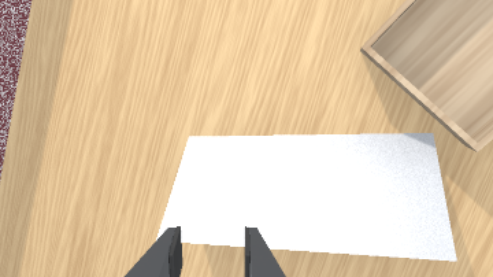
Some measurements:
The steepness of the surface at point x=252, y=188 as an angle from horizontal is 45°.
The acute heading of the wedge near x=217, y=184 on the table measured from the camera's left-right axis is 3°.
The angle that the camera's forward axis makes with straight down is 17°.
